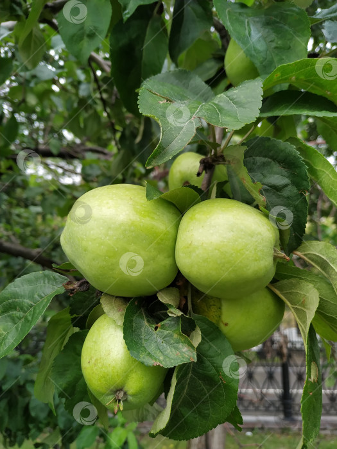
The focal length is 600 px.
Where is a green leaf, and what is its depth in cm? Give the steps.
Position in the image: (201, 388)
Edges: (178, 439), (223, 335)
Apparent size = √((223 − 178)² + (439 − 335)²) = 113 px
Actual size ≈ 6.6 cm
Depth = focal length × actual size ÷ apparent size = 600 × 6.6 ÷ 113 = 35.0 cm
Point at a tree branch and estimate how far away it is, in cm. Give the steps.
Position in the image: (69, 151)
Edges: (11, 155), (113, 152)
Apparent size = √((113 − 11)² + (155 − 152)²) = 102 px
Actual size ≈ 20.5 cm
Depth = focal length × actual size ÷ apparent size = 600 × 20.5 ÷ 102 = 120.6 cm
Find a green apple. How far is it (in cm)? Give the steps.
Position in the image: (122, 240)
Edges: (72, 207), (175, 275)
Apparent size = √((175 − 72)² + (275 − 207)²) = 123 px
Actual size ≈ 7.0 cm
Depth = focal length × actual size ÷ apparent size = 600 × 7.0 ÷ 123 = 34.1 cm
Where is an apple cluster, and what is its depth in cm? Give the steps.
Position in the image: (153, 264)
Edges: (82, 349), (257, 210)
Apparent size = √((257 − 82)² + (349 − 210)²) = 223 px
Actual size ≈ 12.7 cm
Depth = focal length × actual size ÷ apparent size = 600 × 12.7 ÷ 223 = 34.2 cm
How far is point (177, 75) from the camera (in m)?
0.42
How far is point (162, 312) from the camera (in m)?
0.36
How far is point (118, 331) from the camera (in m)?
0.35
